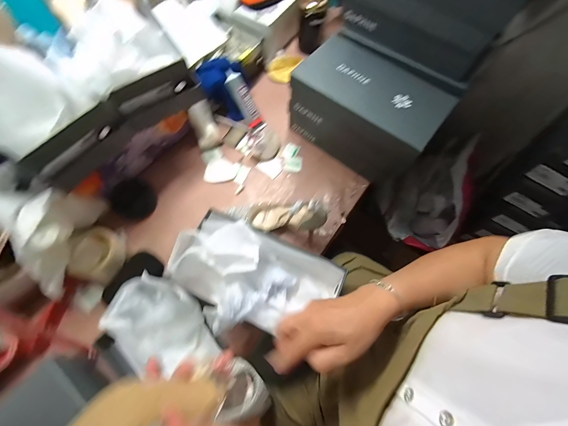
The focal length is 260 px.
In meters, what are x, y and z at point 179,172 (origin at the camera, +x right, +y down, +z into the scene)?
(-0.275, -0.106, 0.672)

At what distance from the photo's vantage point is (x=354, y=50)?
546mm

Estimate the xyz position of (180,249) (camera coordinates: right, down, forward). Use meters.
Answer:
(-0.185, 0.064, 0.457)

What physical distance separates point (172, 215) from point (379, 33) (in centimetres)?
61.5

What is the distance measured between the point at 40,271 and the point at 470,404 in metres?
0.64

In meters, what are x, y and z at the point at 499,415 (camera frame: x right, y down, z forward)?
(0.153, 0.144, 0.183)

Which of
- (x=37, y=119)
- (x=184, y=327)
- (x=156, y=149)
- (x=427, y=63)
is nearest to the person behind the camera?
(x=37, y=119)

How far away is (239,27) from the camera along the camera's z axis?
725 millimetres

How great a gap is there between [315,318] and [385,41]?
58.3 centimetres

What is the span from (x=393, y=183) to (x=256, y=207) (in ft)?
1.29

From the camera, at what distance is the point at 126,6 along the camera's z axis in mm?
417

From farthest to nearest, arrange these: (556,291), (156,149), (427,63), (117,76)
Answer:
(156,149) > (427,63) > (117,76) > (556,291)

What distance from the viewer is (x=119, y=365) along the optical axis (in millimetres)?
487

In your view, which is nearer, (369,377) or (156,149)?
(369,377)

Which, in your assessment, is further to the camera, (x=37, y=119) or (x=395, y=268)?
(x=395, y=268)

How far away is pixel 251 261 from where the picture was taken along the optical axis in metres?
0.46

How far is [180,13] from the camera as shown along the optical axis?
0.73 m

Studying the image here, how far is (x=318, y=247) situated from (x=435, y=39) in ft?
1.52

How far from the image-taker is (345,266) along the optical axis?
1.924ft

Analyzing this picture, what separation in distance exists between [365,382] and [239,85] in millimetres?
653

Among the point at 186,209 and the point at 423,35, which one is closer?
the point at 423,35

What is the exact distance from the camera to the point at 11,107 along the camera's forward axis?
0.32m

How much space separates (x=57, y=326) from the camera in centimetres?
47.2
